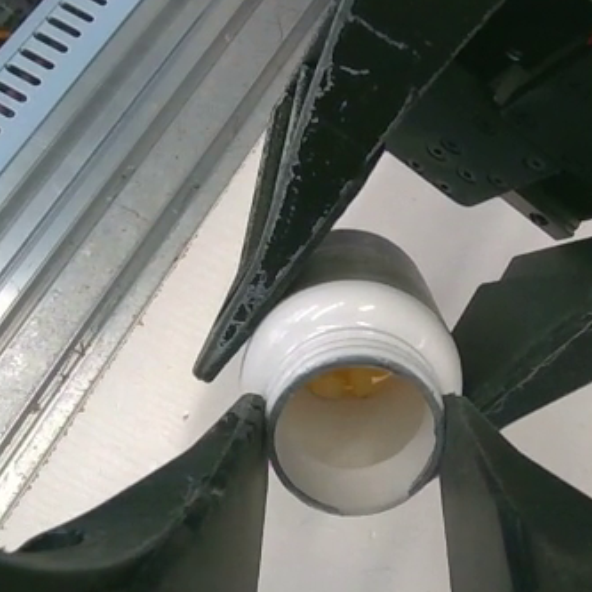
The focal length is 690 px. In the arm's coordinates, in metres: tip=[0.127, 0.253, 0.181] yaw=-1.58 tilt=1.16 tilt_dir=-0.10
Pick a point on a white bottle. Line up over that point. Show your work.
White bottle: pixel (351, 361)
Where the gripper would land: (356, 412)
Gap right in the picture ~ -0.005 m
Gap up in the picture ~ 0.007 m
Picture right, in the arm's axes = (cos(yaw), sin(yaw)) = (cos(-1.58), sin(-1.58)) = (-0.009, -1.000)
Picture up, in the arm's axes = (-sin(yaw), cos(yaw)) = (1.000, -0.009)
Move = gap right * picture right + gap up * picture up = -0.005 * (-0.009, -1.000) + 0.007 * (1.000, -0.009) = (0.007, 0.005) m
New position = tip + move = (0.127, 0.253) + (0.007, 0.005) = (0.134, 0.258) m
Distance to move = sqrt(0.007**2 + 0.005**2) = 0.009 m
Lined up before moving (within 0.02 m)? 0.009 < 0.02, so yes
